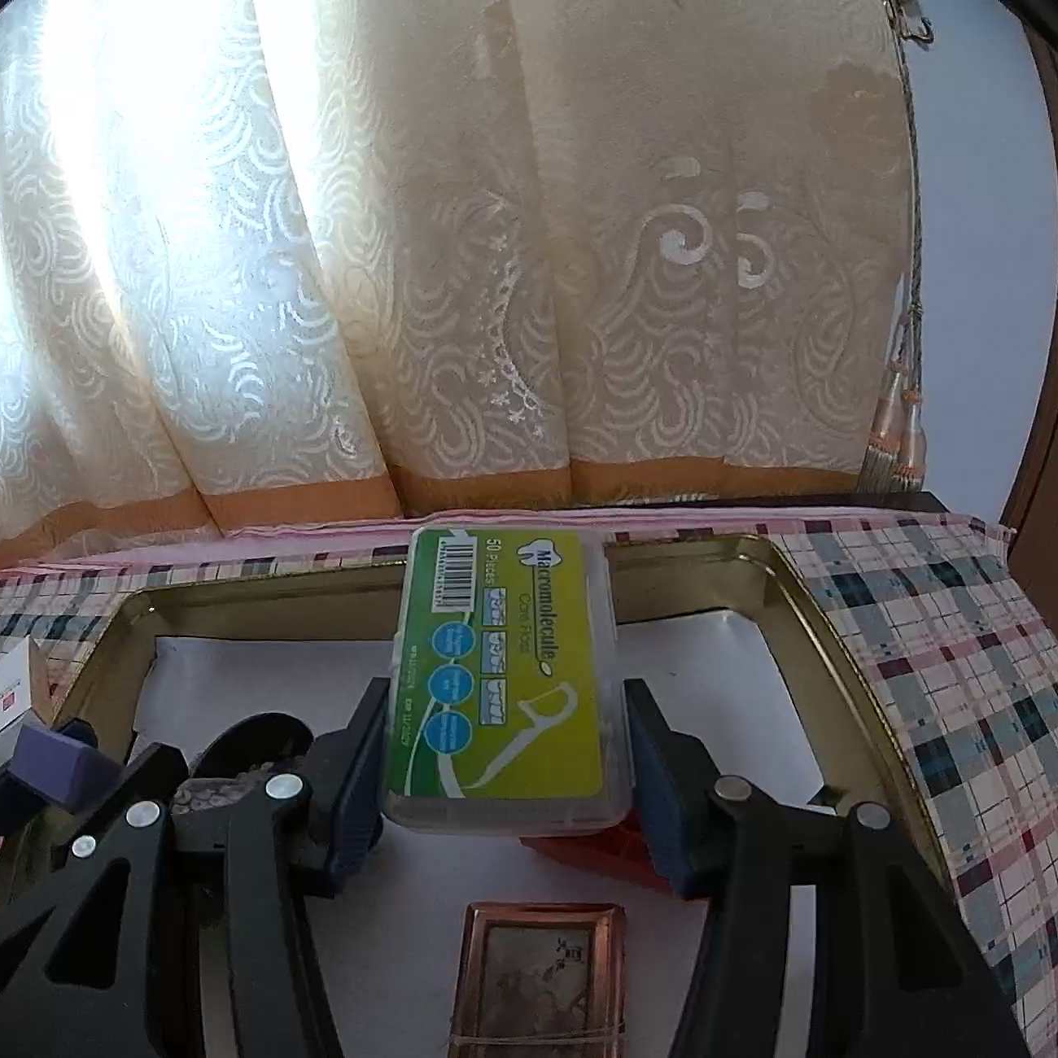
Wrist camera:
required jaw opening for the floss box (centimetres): 5.0
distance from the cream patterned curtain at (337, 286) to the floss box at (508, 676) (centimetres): 21.6
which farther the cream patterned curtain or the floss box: cream patterned curtain
